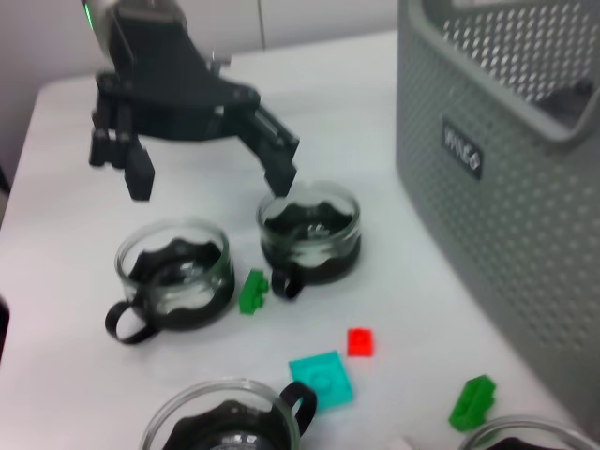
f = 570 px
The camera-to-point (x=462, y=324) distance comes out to 381 mm.
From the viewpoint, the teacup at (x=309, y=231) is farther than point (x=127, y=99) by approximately 141 mm.
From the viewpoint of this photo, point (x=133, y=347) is 384 mm away.
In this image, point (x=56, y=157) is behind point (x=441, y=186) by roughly 192 mm.
